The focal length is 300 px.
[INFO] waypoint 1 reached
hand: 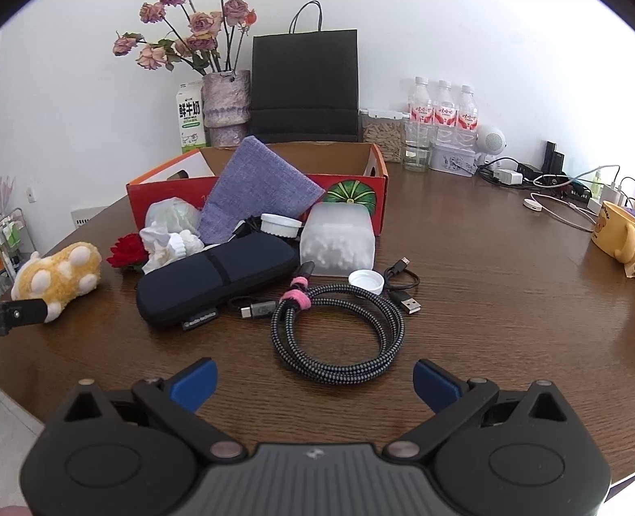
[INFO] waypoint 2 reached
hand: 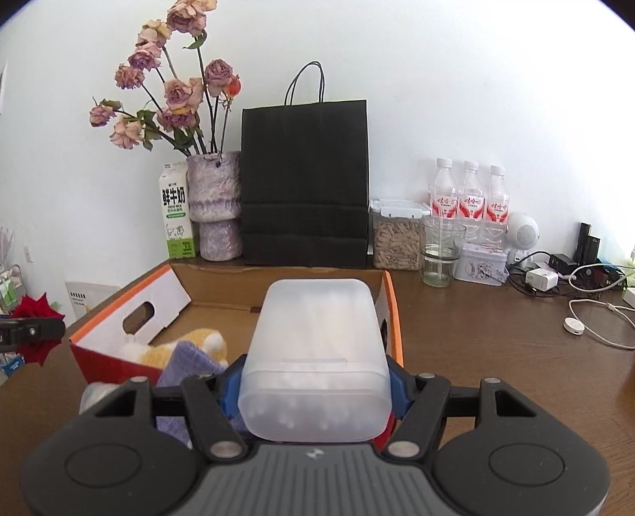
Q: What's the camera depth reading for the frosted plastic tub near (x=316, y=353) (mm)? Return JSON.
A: {"value_mm": 110}
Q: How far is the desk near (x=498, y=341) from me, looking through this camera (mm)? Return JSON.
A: {"value_mm": 341}
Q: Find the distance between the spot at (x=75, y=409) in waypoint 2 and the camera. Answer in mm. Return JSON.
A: {"value_mm": 222}
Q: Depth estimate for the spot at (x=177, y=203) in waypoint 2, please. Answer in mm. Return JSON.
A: {"value_mm": 645}
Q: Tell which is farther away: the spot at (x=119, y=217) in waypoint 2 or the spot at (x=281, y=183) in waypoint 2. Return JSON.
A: {"value": "spot at (x=119, y=217) in waypoint 2"}
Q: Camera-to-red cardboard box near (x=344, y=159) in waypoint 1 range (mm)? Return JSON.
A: {"value_mm": 512}
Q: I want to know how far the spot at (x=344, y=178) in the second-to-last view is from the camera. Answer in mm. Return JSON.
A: {"value_mm": 306}
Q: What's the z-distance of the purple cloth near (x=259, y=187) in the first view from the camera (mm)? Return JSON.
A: {"value_mm": 310}
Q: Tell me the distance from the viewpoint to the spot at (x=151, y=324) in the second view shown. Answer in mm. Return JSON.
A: {"value_mm": 354}
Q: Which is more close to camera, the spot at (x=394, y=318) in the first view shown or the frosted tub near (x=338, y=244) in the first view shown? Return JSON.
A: {"value": "spot at (x=394, y=318) in the first view shown"}
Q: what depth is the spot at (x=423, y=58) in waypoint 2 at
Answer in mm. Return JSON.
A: {"value_mm": 523}
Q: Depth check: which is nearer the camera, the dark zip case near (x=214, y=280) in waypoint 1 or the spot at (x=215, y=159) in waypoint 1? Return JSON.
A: {"value": "dark zip case near (x=214, y=280) in waypoint 1"}
